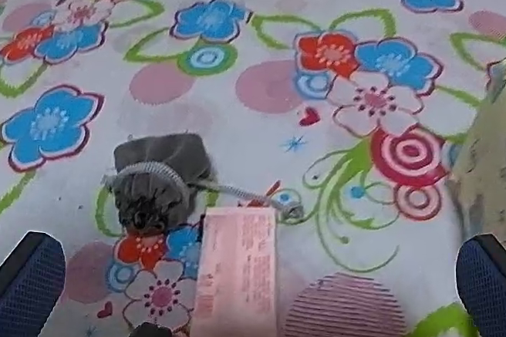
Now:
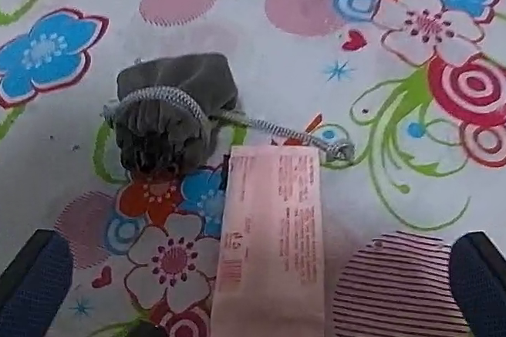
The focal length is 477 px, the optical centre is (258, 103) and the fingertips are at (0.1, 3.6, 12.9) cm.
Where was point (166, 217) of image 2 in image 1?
[155, 263]
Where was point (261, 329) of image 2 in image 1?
out of view
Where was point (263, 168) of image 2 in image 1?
[230, 225]
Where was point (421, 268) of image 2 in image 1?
[355, 301]
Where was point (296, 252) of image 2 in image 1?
[255, 289]
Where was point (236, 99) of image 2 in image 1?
[210, 170]
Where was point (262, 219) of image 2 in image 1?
[229, 264]
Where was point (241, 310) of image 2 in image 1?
[212, 333]
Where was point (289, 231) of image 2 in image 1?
[250, 273]
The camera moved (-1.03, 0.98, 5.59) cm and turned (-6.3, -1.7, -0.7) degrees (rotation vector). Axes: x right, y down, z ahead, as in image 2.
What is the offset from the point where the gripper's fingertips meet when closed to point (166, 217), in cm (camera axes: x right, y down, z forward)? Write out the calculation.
Same point in image 1: (155, 263)
Lens distortion: too large to triangulate
Estimated depth ≈ 19.6 cm
Right of the camera ≈ -3.9 cm
Down from the camera ≈ 4.8 cm
From the fingertips = (right, down, depth) − fingertips = (-3.9, 4.8, 19.6) − (0.1, 3.6, 12.9) = (-4.0, 1.2, 6.7) cm
Between the fingers? no
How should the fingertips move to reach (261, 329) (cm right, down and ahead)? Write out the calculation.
Same point in image 1: out of view, so can't triangulate
Estimated depth ≈ 15.2 cm
Right of the camera ≈ 0.1 cm
Down from the camera ≈ 7.9 cm
From the fingertips = (right, down, depth) − fingertips = (0.1, 7.9, 15.2) − (0.1, 3.6, 12.9) = (0.0, 4.3, 2.3) cm
Between the fingers? no
